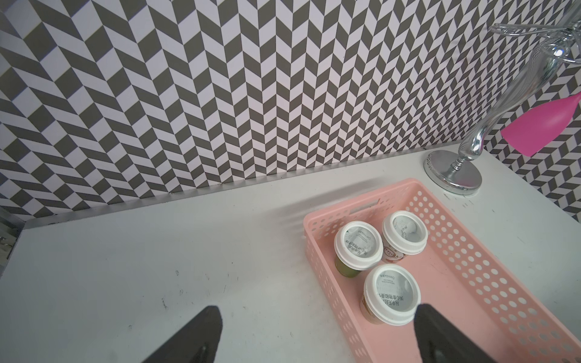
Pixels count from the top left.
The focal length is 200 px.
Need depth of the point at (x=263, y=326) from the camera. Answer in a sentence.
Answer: The depth of the point at (x=263, y=326) is 28.9 cm.
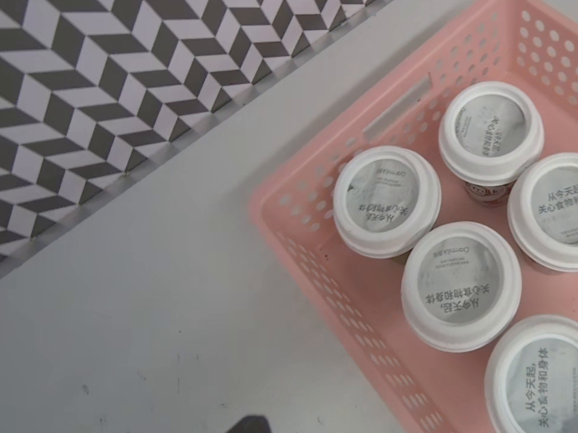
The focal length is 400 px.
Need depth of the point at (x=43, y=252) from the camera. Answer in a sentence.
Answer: The depth of the point at (x=43, y=252) is 48.3 cm.
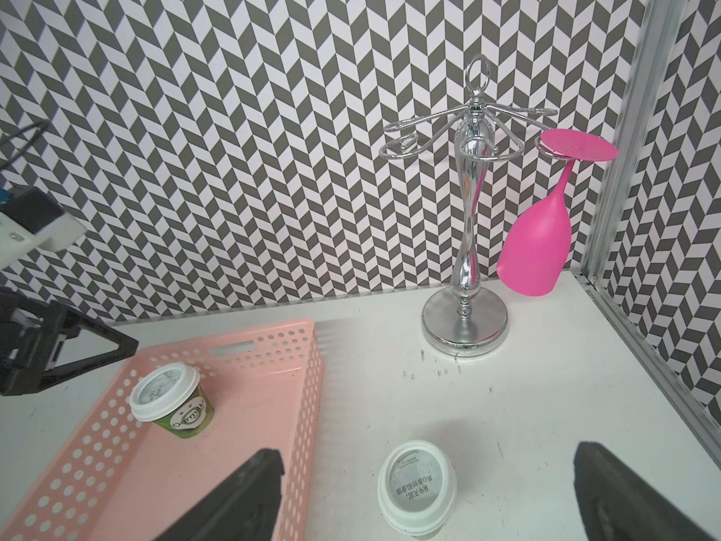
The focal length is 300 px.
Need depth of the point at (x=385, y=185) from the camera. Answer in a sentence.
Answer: The depth of the point at (x=385, y=185) is 50.8 cm.
